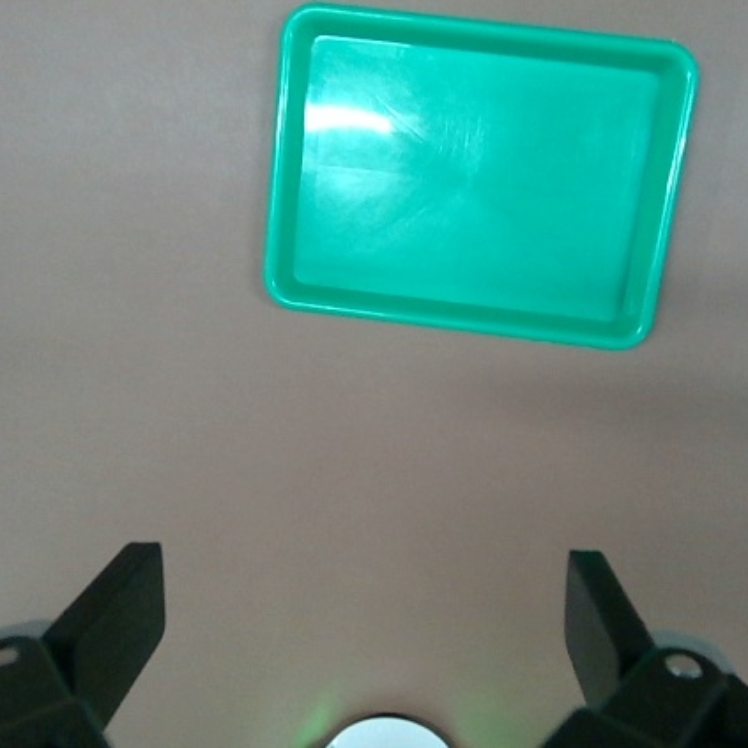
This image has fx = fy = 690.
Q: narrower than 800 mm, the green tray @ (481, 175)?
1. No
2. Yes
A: 2
